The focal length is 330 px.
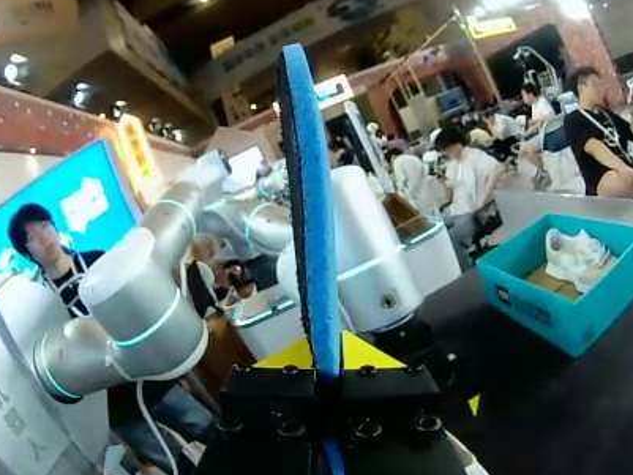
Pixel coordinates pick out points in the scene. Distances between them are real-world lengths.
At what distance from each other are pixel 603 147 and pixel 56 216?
8.985 ft

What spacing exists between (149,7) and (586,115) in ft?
21.474

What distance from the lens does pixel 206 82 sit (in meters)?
6.550

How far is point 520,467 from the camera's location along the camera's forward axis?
0.358m

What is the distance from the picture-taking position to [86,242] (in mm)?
1270

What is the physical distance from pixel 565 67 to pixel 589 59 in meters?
0.594

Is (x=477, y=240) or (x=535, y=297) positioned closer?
(x=535, y=297)

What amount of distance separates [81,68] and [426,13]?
635.1 cm

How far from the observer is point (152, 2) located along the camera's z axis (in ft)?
14.177

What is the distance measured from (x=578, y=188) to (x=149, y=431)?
3.999 m

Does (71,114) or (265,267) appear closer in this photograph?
(265,267)

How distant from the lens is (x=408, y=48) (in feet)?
19.561

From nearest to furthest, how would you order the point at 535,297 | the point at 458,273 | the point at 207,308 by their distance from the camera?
the point at 535,297 < the point at 458,273 < the point at 207,308

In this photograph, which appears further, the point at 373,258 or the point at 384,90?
the point at 384,90

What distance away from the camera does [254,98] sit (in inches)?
272.78

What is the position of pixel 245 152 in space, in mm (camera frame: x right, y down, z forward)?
(-1533, -1805, 6843)

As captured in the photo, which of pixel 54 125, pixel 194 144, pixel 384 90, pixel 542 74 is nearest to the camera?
pixel 54 125

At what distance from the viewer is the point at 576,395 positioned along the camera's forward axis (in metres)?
0.407

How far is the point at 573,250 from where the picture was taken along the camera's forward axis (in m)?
0.643

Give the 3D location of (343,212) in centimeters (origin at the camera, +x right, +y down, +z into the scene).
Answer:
(3.0, -2.8, 36.9)

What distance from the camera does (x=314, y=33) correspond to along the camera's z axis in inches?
235.38

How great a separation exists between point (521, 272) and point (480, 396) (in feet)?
1.425

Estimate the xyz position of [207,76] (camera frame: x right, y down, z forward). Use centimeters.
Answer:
(-247.6, -353.7, 651.1)
